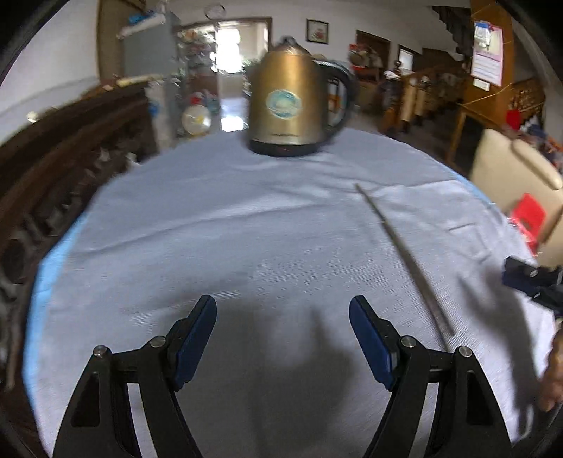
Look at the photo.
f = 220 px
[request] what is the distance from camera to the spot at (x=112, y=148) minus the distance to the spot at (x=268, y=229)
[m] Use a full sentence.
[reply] From the camera, the spot at (x=112, y=148) is more distant than the spot at (x=268, y=229) by 0.153 m.
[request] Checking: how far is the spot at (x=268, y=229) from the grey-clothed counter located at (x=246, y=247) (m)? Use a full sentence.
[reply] Taking depth into account, the spot at (x=268, y=229) and the grey-clothed counter located at (x=246, y=247) are 0.033 m apart.
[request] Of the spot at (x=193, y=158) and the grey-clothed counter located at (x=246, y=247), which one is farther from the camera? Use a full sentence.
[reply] Of the grey-clothed counter located at (x=246, y=247) and the spot at (x=193, y=158), the one sitting further away is the spot at (x=193, y=158).
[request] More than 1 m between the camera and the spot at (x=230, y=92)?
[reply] yes
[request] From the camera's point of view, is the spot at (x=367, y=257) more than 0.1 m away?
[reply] yes
